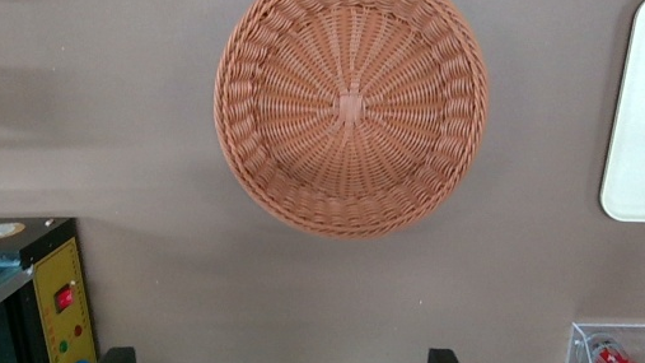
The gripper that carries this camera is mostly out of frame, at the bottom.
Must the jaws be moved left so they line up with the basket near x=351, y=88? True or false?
false
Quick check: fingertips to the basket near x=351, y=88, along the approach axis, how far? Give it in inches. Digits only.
16.9
